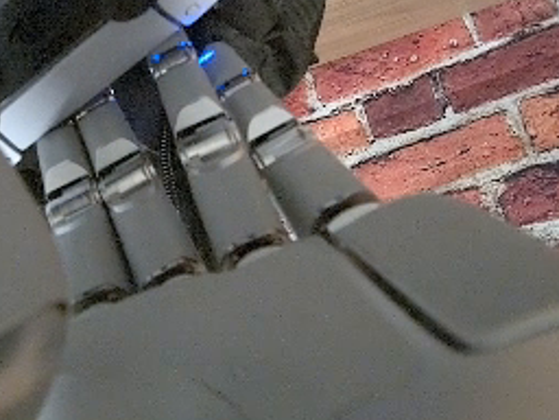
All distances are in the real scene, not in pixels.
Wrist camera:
range the spot at pixel (407, 119) to the spot at pixel (555, 147): 6.0 inches
range the spot at pixel (391, 66) to the spot at pixel (488, 77): 4.2 inches
range the spot at pixel (376, 127) to the spot at pixel (295, 1): 16.9 inches
measured depth of the spot at pixel (407, 119): 28.3 inches
farther from camera (the spot at pixel (295, 1) vs the spot at pixel (391, 66)): the spot at pixel (391, 66)
viewer distance to the spot at pixel (531, 112): 28.1 inches
measured depth of the spot at pixel (488, 77): 28.4 inches
